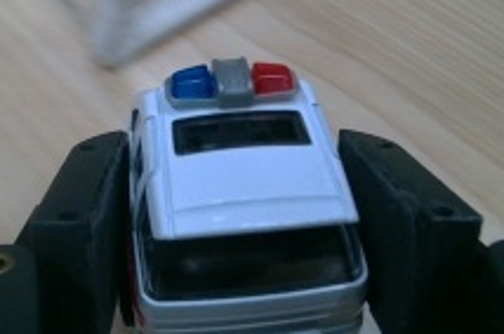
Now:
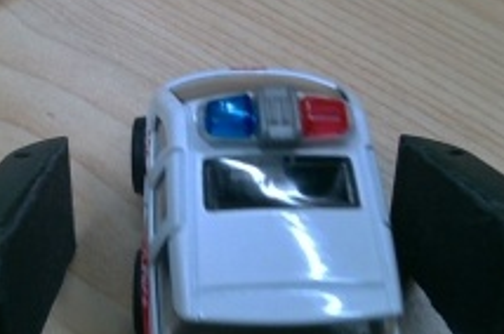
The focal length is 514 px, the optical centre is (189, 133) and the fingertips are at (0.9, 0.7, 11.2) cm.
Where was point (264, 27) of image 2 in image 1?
[481, 46]
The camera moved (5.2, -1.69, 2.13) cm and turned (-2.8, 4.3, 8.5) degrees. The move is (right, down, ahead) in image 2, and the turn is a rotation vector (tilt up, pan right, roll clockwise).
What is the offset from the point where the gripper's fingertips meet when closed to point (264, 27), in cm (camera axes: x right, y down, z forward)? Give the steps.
Same point in image 1: (481, 46)
Lens distortion: small
Without the rotation = (481, 46) rotated by (2.8, -4.3, -8.5) degrees = (418, -15)
Disparity in x = 418 - 264 = 154 px
Pixels from centre = 418 - 189 = 229 px
Depth = (focal length · move right - pixels from centre · move ahead) / disparity = (514 · 5.2 - 229 · 2.13) / 154 = (2672.8 - 487.77) / 154 = 2185.03 / 154 = 14.2 cm
Right of the camera = (x - centre x) · depth / focal length = (264 - 189) · 14.2 / 514 = 2.1 cm
Down from the camera = (y - centre y) · depth / focal length = (27 - 133) · 14.2 / 514 = -2.9 cm
Offset = (right, down, depth) - fingertips = (2.1, -2.9, 14.2) - (0.9, 0.7, 11.2) = (1.2, -3.6, 3.0) cm
If I closed now, would that point be between the fingertips? no
